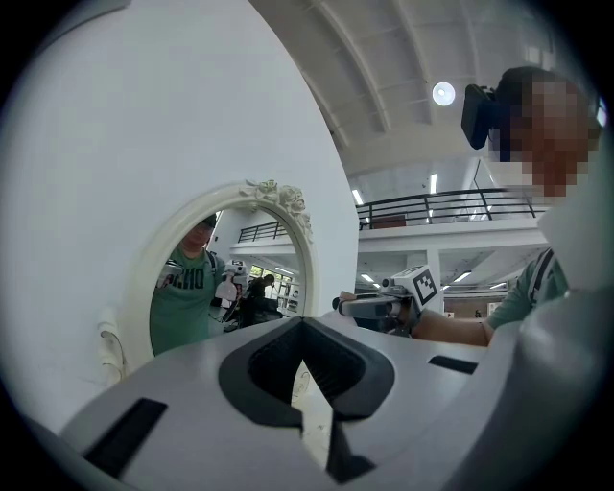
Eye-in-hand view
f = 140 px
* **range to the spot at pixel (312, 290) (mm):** 507
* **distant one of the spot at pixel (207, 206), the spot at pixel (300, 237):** spot at pixel (300, 237)
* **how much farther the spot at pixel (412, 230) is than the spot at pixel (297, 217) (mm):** 2060
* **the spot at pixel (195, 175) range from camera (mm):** 217
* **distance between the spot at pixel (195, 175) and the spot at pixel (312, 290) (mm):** 471
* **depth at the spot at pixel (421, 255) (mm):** 2536
